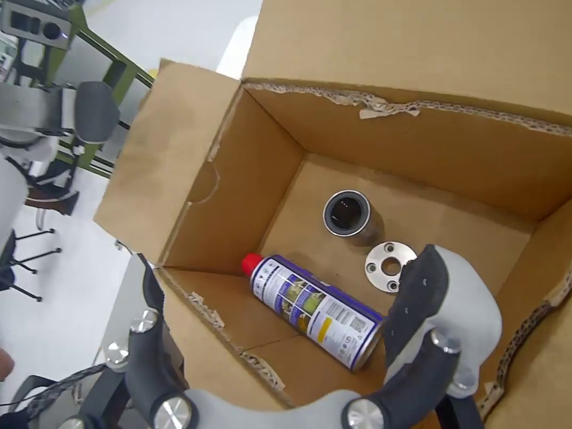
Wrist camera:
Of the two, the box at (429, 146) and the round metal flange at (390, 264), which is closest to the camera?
box
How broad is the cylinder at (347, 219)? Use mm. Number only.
47
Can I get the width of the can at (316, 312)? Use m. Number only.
0.06
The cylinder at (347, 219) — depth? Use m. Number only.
0.27
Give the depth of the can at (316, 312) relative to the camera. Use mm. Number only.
268
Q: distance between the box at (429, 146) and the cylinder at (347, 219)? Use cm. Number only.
10
